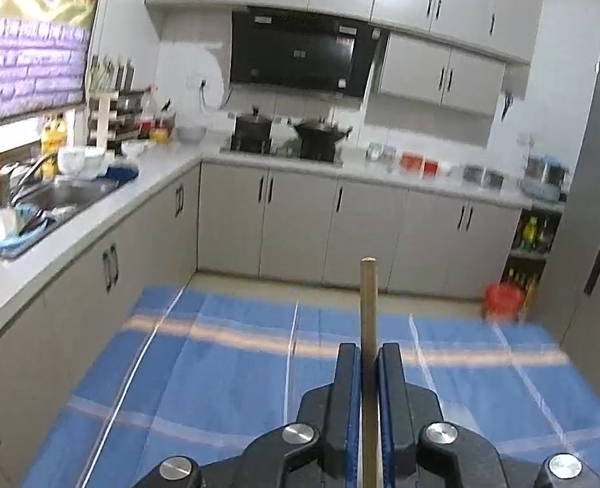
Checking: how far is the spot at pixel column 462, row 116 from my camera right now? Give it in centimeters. 252.8 centimeters
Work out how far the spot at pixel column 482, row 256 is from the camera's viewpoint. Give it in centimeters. 234.7 centimeters
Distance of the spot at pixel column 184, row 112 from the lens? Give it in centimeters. 260.5 centimeters
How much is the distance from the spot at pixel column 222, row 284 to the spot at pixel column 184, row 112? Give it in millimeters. 1223 millimeters
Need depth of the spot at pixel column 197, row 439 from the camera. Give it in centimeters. 42.6 centimeters
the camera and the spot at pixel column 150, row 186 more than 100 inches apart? No
